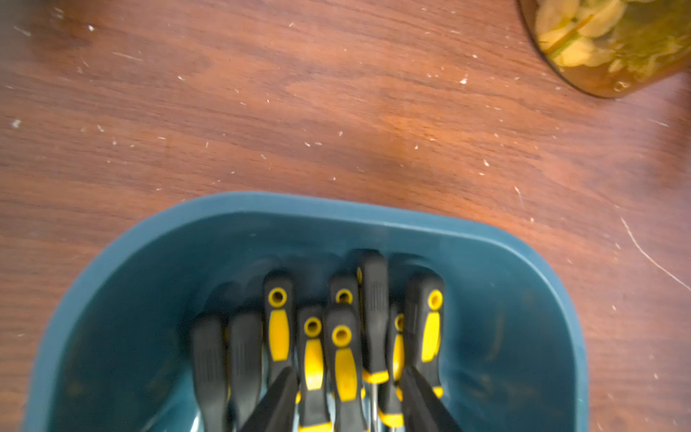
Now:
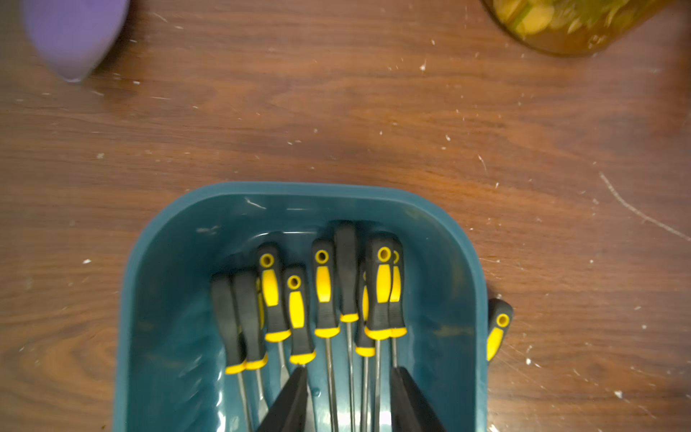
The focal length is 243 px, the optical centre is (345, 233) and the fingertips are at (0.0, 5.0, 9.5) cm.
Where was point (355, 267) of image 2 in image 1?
[386, 311]
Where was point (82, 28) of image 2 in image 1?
out of view
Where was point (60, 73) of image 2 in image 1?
out of view
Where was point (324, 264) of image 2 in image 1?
[347, 305]
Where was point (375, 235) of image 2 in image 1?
[422, 274]
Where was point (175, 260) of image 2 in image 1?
[144, 301]
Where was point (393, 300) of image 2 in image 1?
[435, 357]
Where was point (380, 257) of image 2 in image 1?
[431, 304]
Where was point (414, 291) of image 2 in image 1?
[451, 339]
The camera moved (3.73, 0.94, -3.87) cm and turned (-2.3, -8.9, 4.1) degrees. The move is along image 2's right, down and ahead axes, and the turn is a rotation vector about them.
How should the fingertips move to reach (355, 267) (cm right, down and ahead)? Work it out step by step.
Same point in image 1: (386, 311)
Lens distortion: small
Corrected for the turn = (386, 311) rotated by (2.3, 8.9, -4.1) degrees = (431, 299)
Shift in x = 431 - 355 = 76 px
Pixels from centre = 431 - 345 = 86 px
Depth = (focal length · move right - pixels from centre · move ahead) / shift = (243 · 3.73 - 86 · (-3.87)) / 76 = (906.39 - (-332.82)) / 76 = 1239.21 / 76 = 16.3 cm
Right of the camera ≈ 0.7 cm
Down from the camera ≈ 2.1 cm
From the fingertips = (right, down, depth) - fingertips = (0.7, 2.1, 16.3) - (0.0, 5.0, 9.5) = (0.7, -2.9, 6.8) cm
Between the fingers? no
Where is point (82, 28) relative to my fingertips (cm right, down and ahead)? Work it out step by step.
Same point in image 1: out of view, so can't triangulate
Estimated depth ≈ 16.4 cm
Right of the camera ≈ -17.7 cm
Down from the camera ≈ -13.0 cm
From the fingertips = (right, down, depth) - fingertips = (-17.7, -13.0, 16.4) - (0.0, 5.0, 9.5) = (-17.7, -18.0, 6.9) cm
Between the fingers? no
